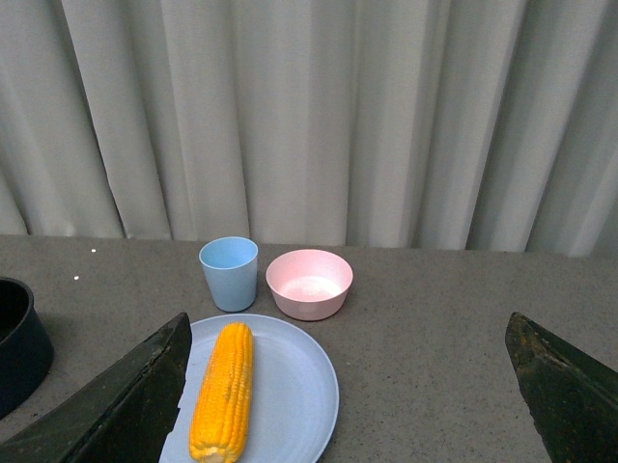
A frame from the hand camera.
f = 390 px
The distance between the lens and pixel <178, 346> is 9.0 centimeters.
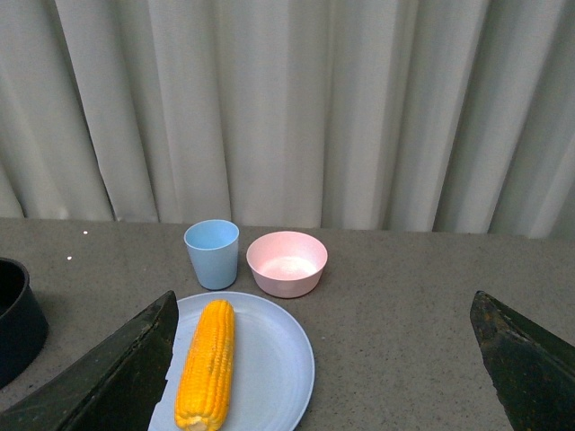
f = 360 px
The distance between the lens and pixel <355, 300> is 50.8 centimeters.
